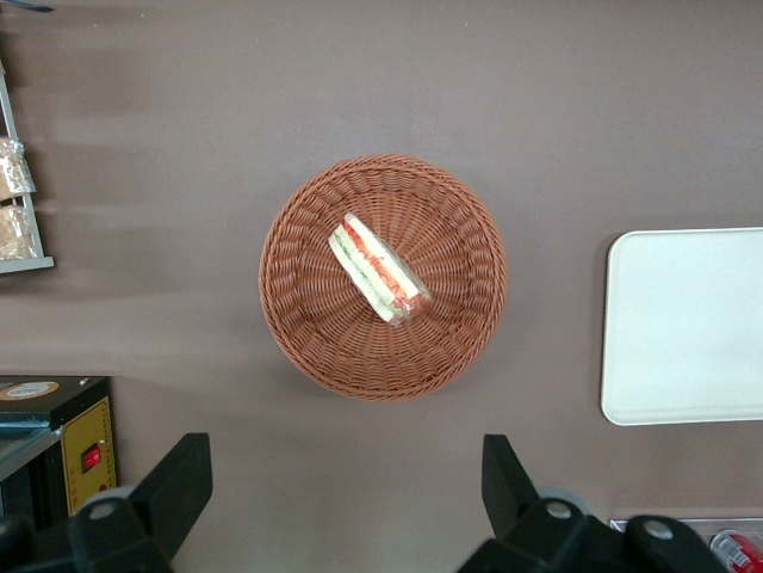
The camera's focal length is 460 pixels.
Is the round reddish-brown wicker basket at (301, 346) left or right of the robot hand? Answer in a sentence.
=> Relative to my fingers, the round reddish-brown wicker basket at (301, 346) is on my left.
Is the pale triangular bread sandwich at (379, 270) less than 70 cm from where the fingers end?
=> Yes
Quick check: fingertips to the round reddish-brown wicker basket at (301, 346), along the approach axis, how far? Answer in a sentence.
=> The forward offset of the round reddish-brown wicker basket at (301, 346) from the gripper's fingertips along the gripper's axis is 0.399 m.
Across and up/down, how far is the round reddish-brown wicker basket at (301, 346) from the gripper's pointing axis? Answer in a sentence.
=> The sideways and vertical offset from the gripper's axis to the round reddish-brown wicker basket at (301, 346) is 0.089 m left and 0.081 m down.
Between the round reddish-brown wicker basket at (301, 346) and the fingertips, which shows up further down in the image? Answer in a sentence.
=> The fingertips are further down in the image.
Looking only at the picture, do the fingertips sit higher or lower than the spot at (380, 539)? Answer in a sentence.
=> In the picture, the fingertips appear higher than the spot at (380, 539).
